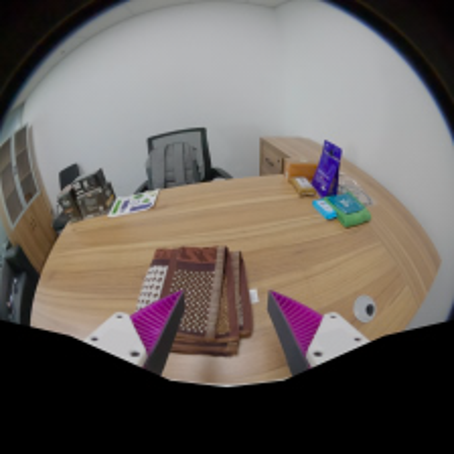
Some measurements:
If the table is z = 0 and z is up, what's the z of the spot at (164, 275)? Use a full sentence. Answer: Relative to the table, the height of the spot at (164, 275) is 48 mm.
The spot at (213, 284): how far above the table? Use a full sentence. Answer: Measured up from the table, the spot at (213, 284) is at 46 mm.
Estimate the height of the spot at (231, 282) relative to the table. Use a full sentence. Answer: The spot at (231, 282) is 37 mm above the table.
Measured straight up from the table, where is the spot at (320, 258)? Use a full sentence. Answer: The spot at (320, 258) is 0 mm above the table.
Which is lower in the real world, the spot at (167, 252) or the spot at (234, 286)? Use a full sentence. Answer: Of the spot at (167, 252) and the spot at (234, 286), the spot at (234, 286) is lower.
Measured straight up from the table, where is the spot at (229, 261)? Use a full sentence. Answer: Measured up from the table, the spot at (229, 261) is at 45 mm.
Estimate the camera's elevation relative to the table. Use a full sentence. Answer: The camera is 302 mm above the table.
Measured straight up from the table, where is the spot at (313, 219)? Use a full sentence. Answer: Measured up from the table, the spot at (313, 219) is at 0 mm.
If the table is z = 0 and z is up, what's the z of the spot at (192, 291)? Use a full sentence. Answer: The spot at (192, 291) is 42 mm above the table.
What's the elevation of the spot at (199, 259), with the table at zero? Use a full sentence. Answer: Relative to the table, the height of the spot at (199, 259) is 55 mm.
